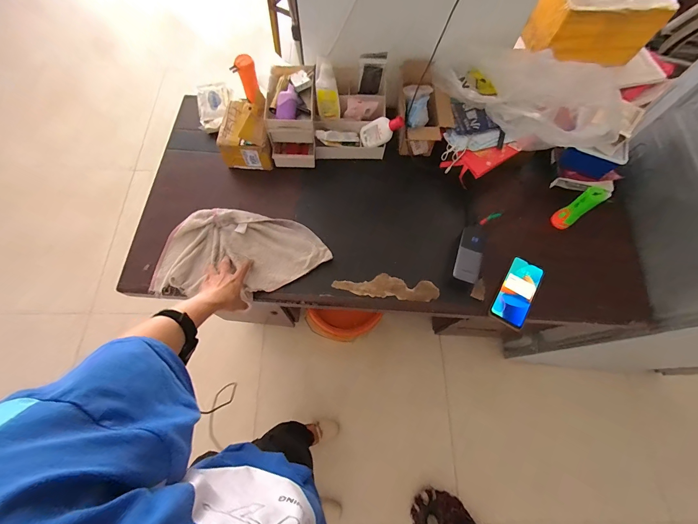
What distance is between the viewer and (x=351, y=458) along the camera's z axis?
47.52 inches

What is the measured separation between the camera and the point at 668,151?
2.236 ft

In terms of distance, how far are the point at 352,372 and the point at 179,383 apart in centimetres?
111.2

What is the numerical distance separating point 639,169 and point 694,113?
0.457ft

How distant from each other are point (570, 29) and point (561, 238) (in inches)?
29.01

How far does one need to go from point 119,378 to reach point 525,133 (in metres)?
0.862

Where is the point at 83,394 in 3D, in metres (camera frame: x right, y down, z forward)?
(-0.196, 0.098, 0.227)

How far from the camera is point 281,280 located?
0.692m

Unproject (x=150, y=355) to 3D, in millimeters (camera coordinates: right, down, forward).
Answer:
(-218, 102, 337)

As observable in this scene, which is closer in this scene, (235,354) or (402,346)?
(235,354)

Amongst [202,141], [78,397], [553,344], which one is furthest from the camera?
[553,344]

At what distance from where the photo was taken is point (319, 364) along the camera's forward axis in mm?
1371

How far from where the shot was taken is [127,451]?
214 mm

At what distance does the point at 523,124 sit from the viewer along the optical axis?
2.344 ft

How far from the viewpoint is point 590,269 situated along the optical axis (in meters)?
0.768

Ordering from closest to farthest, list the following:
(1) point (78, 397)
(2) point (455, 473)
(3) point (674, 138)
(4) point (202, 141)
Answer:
(1) point (78, 397) < (3) point (674, 138) < (4) point (202, 141) < (2) point (455, 473)

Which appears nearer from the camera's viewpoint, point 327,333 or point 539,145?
point 539,145

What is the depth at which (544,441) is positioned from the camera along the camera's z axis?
1.134 metres

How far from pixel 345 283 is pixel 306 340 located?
30.49 inches

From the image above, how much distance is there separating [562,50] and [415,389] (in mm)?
1377

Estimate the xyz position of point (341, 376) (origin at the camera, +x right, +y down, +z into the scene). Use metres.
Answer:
(-0.035, 0.512, 1.370)

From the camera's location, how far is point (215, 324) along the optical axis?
1201 mm
